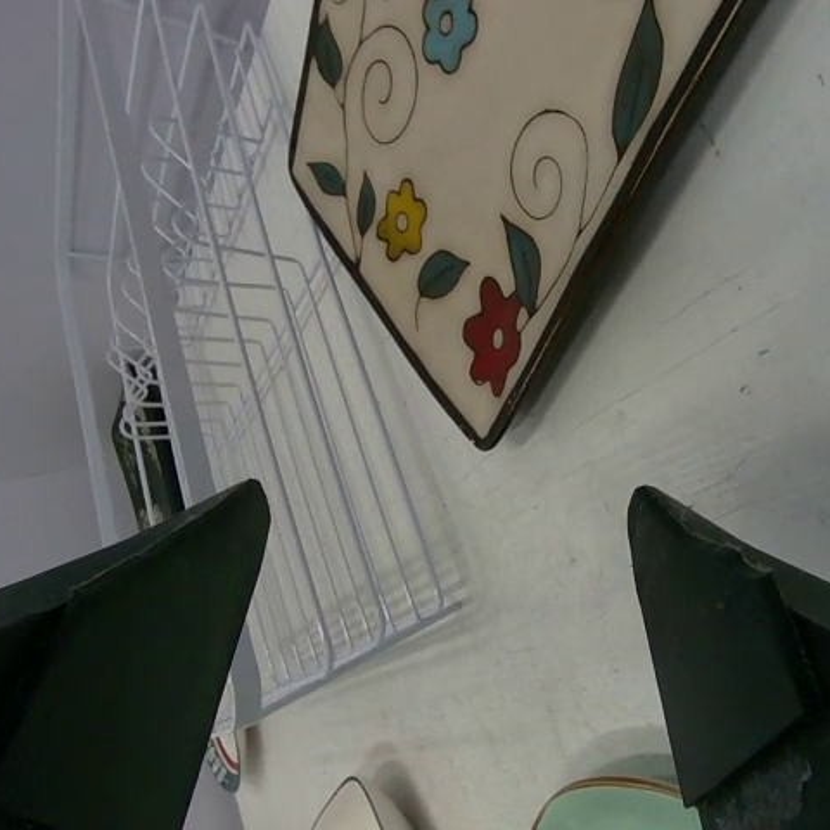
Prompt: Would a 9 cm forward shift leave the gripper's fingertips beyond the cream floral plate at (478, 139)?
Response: nope

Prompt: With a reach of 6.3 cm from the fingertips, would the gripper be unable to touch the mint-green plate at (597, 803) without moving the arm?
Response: yep

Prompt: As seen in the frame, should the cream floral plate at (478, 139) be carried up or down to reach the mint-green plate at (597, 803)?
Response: down

